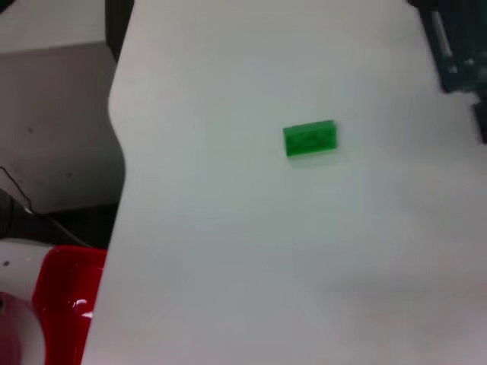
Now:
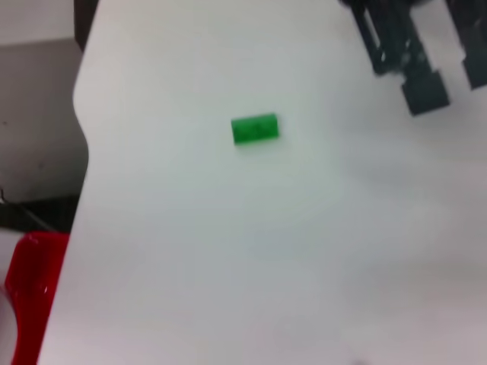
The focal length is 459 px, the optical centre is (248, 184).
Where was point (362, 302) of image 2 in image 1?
[444, 341]
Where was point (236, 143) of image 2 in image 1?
[287, 154]
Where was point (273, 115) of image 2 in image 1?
[331, 123]
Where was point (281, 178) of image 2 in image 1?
[341, 194]
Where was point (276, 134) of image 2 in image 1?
[333, 145]
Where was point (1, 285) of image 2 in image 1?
[28, 300]
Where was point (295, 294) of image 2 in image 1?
[364, 331]
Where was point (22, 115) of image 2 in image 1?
[51, 126]
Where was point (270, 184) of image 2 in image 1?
[329, 201]
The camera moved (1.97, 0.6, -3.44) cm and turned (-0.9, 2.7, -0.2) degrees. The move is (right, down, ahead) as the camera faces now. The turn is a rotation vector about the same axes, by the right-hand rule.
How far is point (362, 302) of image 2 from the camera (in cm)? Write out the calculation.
In image 1: (444, 341)
Lens distortion: small
With the camera's turn undone = (444, 341) rotated by (0.9, -2.7, 0.2) degrees = (417, 331)
Shift in x = 417 − 362 = 55 px
Pixels from centre = 417 − 248 = 169 px
Depth = (focal length × move right − pixels from centre × move ahead) ÷ shift = (459 × 1.97 − 169 × (-3.44)) ÷ 55 = (904.23 − (-581.36)) ÷ 55 = 1485.59 ÷ 55 = 27.0 cm
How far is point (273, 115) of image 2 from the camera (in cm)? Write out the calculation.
In image 1: (331, 123)
Lens distortion: small
With the camera's turn undone = (331, 123) rotated by (0.9, -2.7, 0.2) degrees = (309, 116)
Shift in x = 309 − 273 = 36 px
Pixels from centre = 309 − 248 = 61 px
Depth = (focal length × move right − pixels from centre × move ahead) ÷ shift = (459 × 1.97 − 61 × (-3.44)) ÷ 36 = (904.23 − (-209.84)) ÷ 36 = 1114.07 ÷ 36 = 30.9 cm
